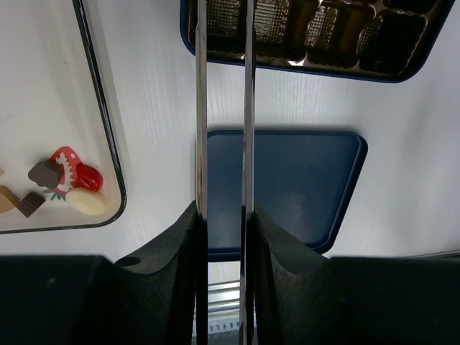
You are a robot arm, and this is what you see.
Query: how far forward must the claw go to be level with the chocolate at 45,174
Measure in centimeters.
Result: 8.9 centimeters
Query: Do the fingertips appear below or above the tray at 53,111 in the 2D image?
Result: Below
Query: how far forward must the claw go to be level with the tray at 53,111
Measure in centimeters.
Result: 12.3 centimeters
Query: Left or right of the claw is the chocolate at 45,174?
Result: Left
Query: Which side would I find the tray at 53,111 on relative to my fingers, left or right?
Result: Left
